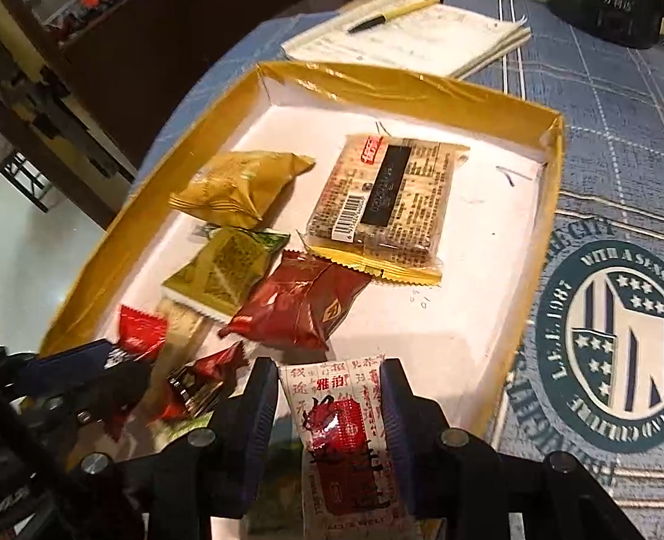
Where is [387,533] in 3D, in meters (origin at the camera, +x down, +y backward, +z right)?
(0.081, -0.092, 0.017)

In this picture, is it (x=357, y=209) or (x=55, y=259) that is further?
(x=55, y=259)

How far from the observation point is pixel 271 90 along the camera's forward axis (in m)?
0.272

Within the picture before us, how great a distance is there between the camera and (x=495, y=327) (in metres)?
0.163

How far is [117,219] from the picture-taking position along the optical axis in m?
0.206

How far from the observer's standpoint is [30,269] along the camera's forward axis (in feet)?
5.007

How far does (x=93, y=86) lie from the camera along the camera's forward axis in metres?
0.828

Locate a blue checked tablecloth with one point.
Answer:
[659,108]

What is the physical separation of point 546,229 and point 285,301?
0.387 feet

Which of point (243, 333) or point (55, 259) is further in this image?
point (55, 259)

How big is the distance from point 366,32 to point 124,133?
39.92 inches

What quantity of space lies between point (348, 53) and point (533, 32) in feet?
0.661

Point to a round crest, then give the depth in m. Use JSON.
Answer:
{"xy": [624, 341], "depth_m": 0.143}

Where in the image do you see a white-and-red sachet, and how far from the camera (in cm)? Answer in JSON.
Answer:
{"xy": [349, 460], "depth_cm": 10.5}

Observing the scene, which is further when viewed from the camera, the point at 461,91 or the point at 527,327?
the point at 461,91

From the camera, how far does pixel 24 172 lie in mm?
1688

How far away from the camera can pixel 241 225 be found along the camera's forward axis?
199 millimetres

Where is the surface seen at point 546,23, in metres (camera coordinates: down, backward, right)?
(-0.275, -0.289, 0.240)

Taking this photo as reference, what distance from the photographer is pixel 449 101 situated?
0.208 metres

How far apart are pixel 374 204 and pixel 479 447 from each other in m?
0.139
